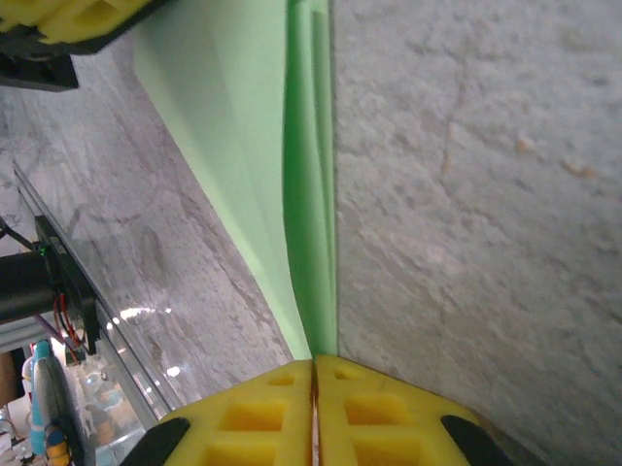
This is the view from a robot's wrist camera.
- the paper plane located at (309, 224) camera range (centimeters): 9
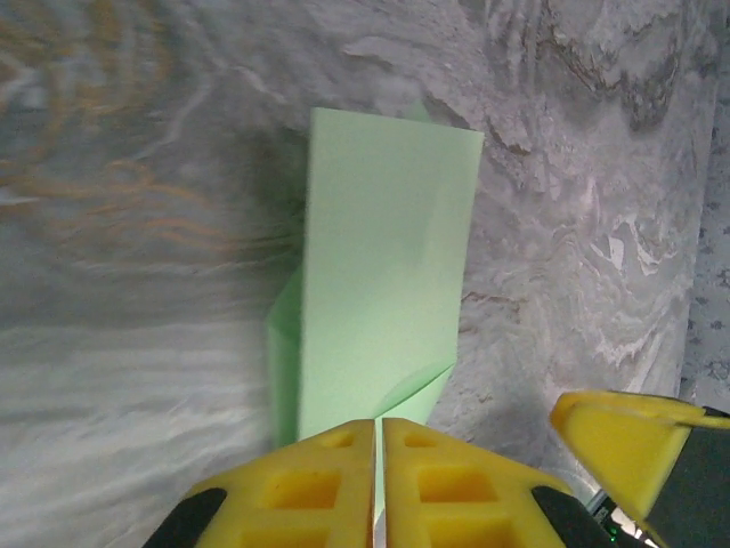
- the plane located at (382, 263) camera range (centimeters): 15
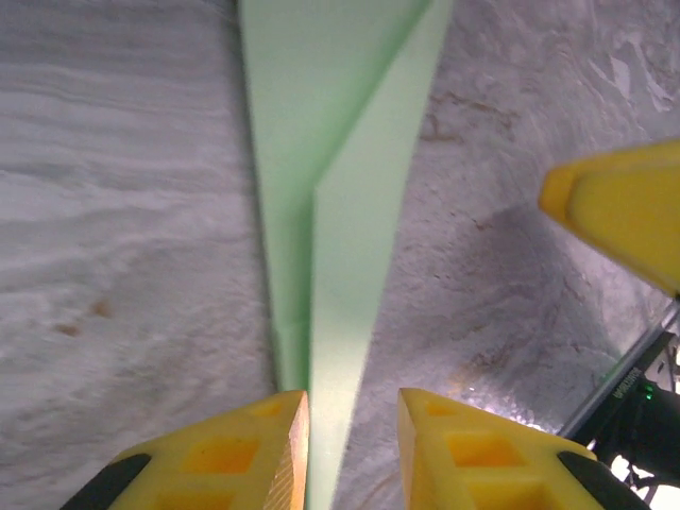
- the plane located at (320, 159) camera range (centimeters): 13
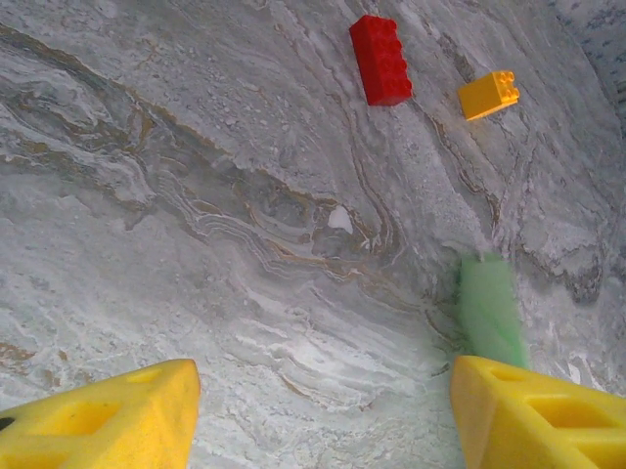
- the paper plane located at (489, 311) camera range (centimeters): 32
